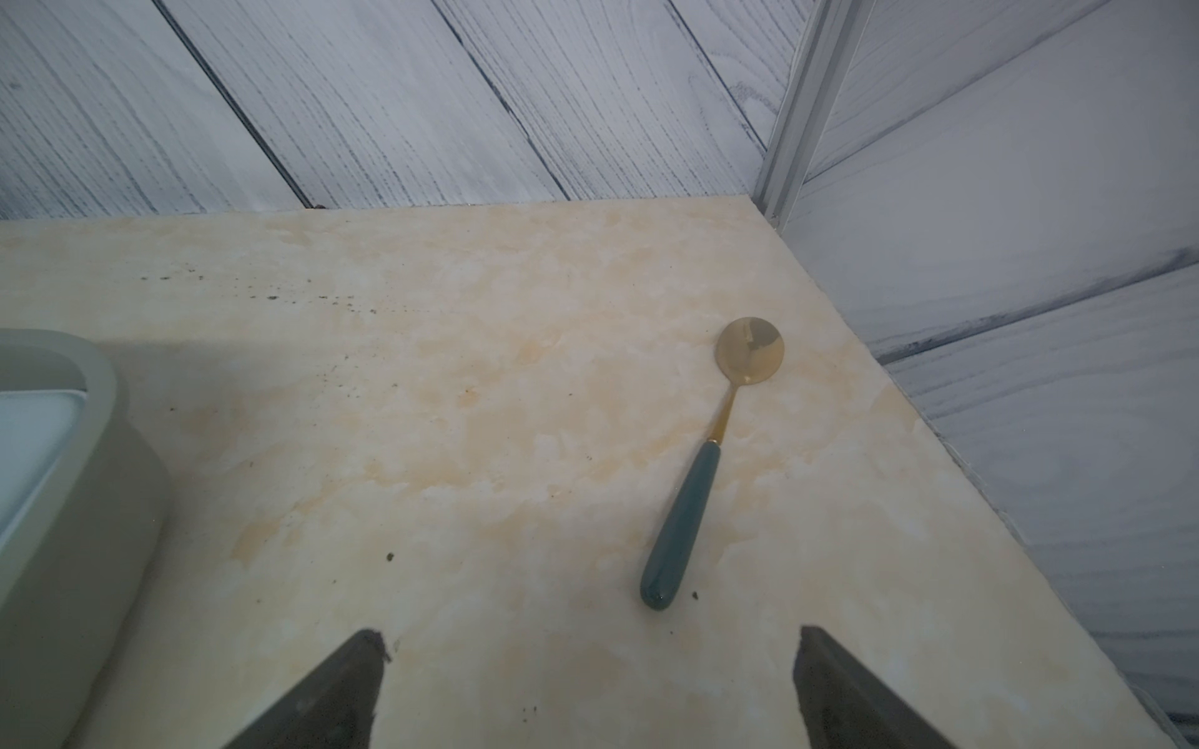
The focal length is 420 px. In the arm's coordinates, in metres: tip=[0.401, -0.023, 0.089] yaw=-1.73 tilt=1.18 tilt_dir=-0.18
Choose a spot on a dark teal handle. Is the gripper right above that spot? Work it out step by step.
Dark teal handle: pixel (680, 528)
Where the gripper would land: (583, 695)
Error right in the image ≈ 0.042 m
Error up in the image ≈ 0.057 m
Image right, in the arm's axes = (cos(yaw), sin(yaw)) = (cos(-1.73), sin(-1.73)) = (-0.159, -0.987)
Image up, in the arm's axes = (-sin(yaw), cos(yaw)) = (0.987, -0.159)
Move = error right · image right + error up · image up = 0.042 · (-0.159, -0.987) + 0.057 · (0.987, -0.159) = (0.050, -0.051) m
Target = tip + move = (0.401, -0.023) + (0.050, -0.051) = (0.451, -0.074) m
Length of the move = √(0.050² + (-0.051)²) = 0.071 m
Lined up (within 0.02 m)? 0.071 ≥ 0.02, so no
